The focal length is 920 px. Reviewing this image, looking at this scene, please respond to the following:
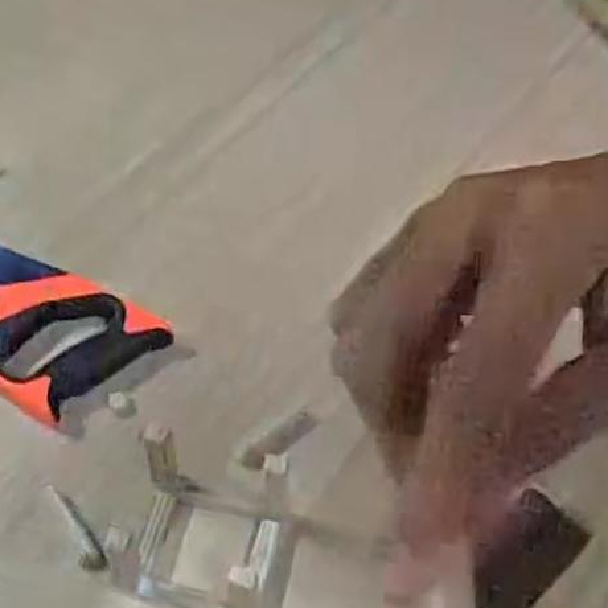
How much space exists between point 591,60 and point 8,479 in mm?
664

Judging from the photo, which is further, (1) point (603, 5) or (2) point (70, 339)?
(1) point (603, 5)

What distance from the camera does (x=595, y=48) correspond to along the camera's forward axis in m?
0.927

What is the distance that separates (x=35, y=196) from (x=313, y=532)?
0.467m

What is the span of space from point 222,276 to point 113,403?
0.945 feet

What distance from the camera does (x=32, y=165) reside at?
2.912 ft

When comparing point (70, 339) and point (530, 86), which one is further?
point (530, 86)

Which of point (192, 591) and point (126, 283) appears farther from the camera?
point (126, 283)

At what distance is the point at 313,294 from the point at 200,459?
12.24 inches

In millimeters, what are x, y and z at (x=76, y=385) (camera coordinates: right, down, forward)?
(-167, 60, 665)

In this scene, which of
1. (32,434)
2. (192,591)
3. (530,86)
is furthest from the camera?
(530,86)

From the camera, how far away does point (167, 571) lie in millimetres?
585

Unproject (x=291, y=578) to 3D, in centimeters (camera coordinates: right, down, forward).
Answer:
(-0.9, 17.6, 59.3)

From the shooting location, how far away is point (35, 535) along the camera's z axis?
0.598 m

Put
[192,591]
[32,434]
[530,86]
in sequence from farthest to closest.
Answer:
1. [530,86]
2. [32,434]
3. [192,591]

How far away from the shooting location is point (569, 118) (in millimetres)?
886

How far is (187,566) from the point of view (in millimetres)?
590

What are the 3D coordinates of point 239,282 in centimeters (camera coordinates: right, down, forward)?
(-6.5, -2.2, 92.9)

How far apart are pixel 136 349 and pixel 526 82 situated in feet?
1.520

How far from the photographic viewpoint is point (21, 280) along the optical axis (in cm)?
71.1

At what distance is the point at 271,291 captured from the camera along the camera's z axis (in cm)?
92.4

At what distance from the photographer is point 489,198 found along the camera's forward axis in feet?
0.762

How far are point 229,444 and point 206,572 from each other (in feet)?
0.323
